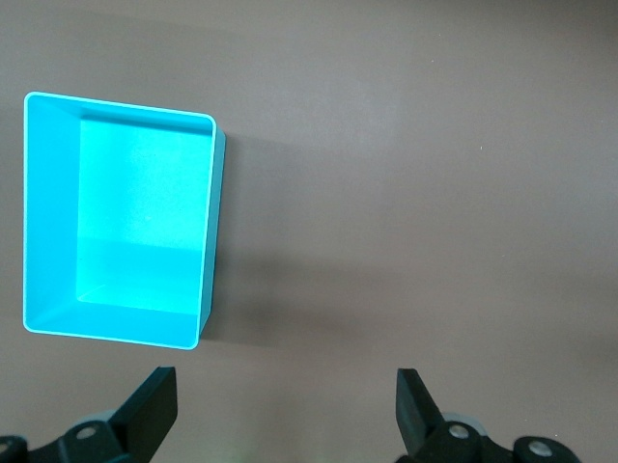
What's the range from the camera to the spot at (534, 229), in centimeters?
59.3 centimeters
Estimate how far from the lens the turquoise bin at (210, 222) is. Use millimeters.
513 millimeters
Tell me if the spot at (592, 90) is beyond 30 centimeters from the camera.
yep
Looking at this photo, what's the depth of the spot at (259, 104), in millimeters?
555 millimeters
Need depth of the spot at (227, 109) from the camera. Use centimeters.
55.6 centimeters
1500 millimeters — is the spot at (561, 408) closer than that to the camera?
yep
